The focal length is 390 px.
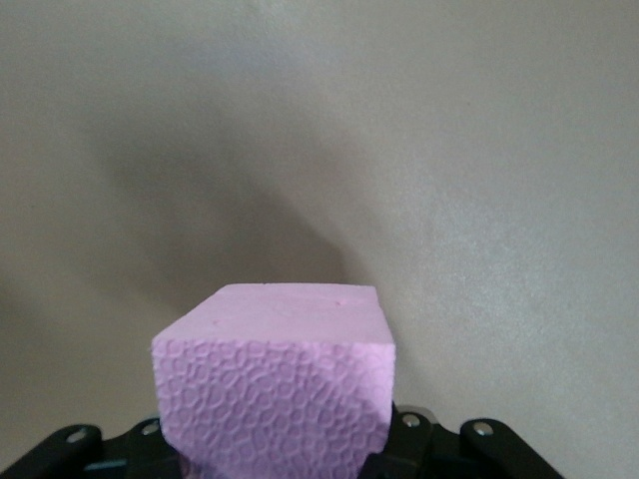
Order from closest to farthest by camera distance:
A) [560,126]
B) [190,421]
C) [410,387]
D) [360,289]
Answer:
1. [190,421]
2. [360,289]
3. [560,126]
4. [410,387]

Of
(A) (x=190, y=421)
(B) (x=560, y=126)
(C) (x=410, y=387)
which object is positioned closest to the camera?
(A) (x=190, y=421)

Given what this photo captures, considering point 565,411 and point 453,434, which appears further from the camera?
point 565,411

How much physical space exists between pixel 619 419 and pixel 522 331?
67 mm

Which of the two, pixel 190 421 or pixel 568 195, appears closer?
pixel 190 421

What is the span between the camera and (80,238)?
0.680 ft

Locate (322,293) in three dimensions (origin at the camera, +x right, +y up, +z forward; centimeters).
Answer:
(0.0, -2.0, 14.9)

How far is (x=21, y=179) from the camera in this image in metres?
0.20

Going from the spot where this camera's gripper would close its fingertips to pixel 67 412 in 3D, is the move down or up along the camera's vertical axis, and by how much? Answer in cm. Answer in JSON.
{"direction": "down", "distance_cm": 4.0}

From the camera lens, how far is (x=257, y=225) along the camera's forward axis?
0.20m

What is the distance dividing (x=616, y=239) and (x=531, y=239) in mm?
39

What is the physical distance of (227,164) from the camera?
0.20 m

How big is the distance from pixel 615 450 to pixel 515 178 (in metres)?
0.15

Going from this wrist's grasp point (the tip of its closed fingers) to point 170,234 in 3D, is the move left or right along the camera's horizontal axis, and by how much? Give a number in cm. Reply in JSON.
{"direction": "left", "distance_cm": 6.9}

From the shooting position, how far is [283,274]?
0.20 m

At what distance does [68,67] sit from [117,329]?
0.14 metres

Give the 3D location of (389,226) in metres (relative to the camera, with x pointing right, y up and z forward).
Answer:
(0.034, 0.007, 0.192)

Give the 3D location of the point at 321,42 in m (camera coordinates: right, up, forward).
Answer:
(0.000, 0.095, 0.183)

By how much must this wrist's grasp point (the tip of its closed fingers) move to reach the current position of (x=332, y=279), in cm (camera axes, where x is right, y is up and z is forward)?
(1.6, 4.0, 3.4)

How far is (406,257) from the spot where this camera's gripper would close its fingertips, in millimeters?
79

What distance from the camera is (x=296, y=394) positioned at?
10.0 centimetres

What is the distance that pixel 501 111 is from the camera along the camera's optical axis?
0.18 metres

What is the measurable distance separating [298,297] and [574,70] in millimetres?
163

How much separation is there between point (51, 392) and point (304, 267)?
0.17m

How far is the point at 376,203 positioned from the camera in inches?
7.51

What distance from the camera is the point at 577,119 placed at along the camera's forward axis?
0.18 meters
